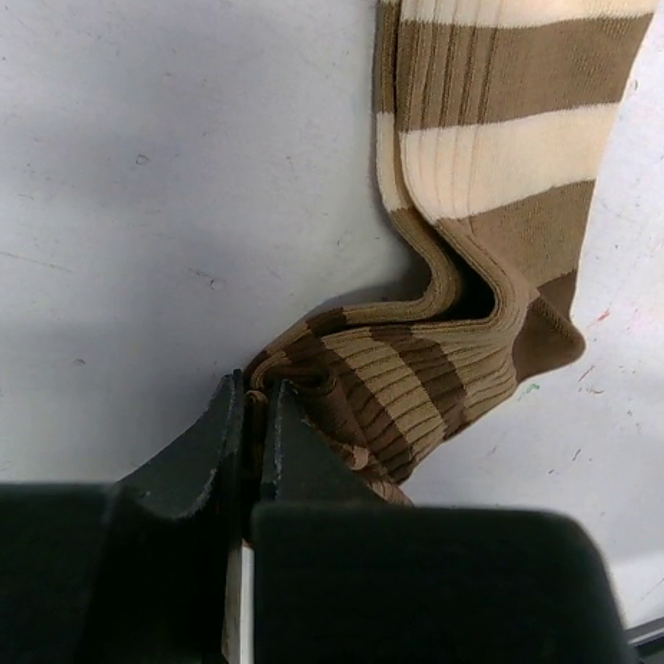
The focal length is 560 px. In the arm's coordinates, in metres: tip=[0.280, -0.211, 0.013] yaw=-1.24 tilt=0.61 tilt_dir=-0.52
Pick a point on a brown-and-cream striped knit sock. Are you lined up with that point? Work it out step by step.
Brown-and-cream striped knit sock: at (504, 70)
Spot straight below the gripper: (254, 378)
Error right in the picture ≈ 0.063 m
Error up in the picture ≈ 0.078 m
Picture right, in the arm's axes = (cos(yaw), sin(yaw)) = (cos(-1.24), sin(-1.24)) = (0.325, -0.946)
Picture up, in the arm's axes = (-sin(yaw), cos(yaw)) = (0.946, 0.325)
Move = error right × picture right + error up × picture up = 0.063 × (0.325, -0.946) + 0.078 × (0.946, 0.325) = (0.094, -0.034) m
Target = tip + move = (0.280, -0.211) + (0.094, -0.034) = (0.374, -0.245) m
Length of the move = √(0.094² + (-0.034)²) = 0.100 m
Lined up (within 0.02 m)? 0.100 ≥ 0.02, so no
